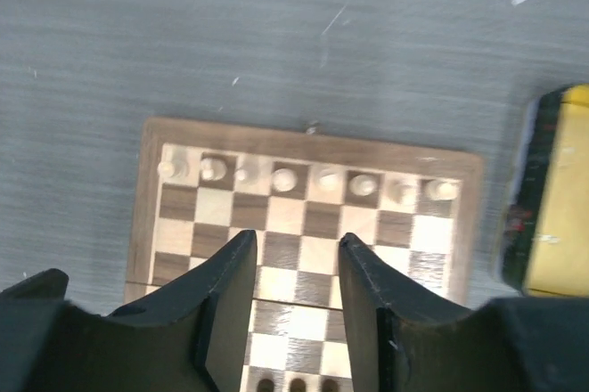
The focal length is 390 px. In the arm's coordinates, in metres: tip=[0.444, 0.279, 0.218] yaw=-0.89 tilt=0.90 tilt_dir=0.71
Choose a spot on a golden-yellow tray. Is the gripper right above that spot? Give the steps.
Golden-yellow tray: at (580, 154)
Spot straight below the gripper: (305, 220)
Offset right in the picture ≈ 0.243 m
Offset up in the picture ≈ 0.057 m
Picture right, in the arm's axes = (cos(yaw), sin(yaw)) = (cos(-0.89), sin(-0.89)) = (0.629, -0.777)
Picture up, in the arm's axes = (-sin(yaw), cos(yaw)) = (0.777, 0.629)
Move = offset right · picture right + offset up · picture up = 0.243 · (0.629, -0.777) + 0.057 · (0.777, 0.629) = (0.197, -0.153) m
New position = tip + move = (0.444, 0.279) + (0.197, -0.153) = (0.641, 0.126) m
Length of the move = √(0.197² + (-0.153)²) = 0.249 m
Lined up (within 0.02 m)? 0.249 ≥ 0.02, so no
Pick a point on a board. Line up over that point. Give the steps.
Board: at (144, 208)
Spot straight below the gripper: (305, 220)
Offset right in the picture ≈ -0.136 m
Offset up in the picture ≈ 0.010 m
Picture right, in the arm's axes = (cos(yaw), sin(yaw)) = (cos(-0.89), sin(-0.89)) = (0.629, -0.777)
Picture up, in the arm's axes = (-sin(yaw), cos(yaw)) = (0.777, 0.629)
Move = offset right · picture right + offset up · picture up = -0.136 · (0.629, -0.777) + 0.010 · (0.777, 0.629) = (-0.078, 0.112) m
New position = tip + move = (0.444, 0.279) + (-0.078, 0.112) = (0.366, 0.391) m
Length of the move = √((-0.078)² + 0.112²) = 0.136 m
Lined up before moving (within 0.02 m)? 0.136 ≥ 0.02, so no
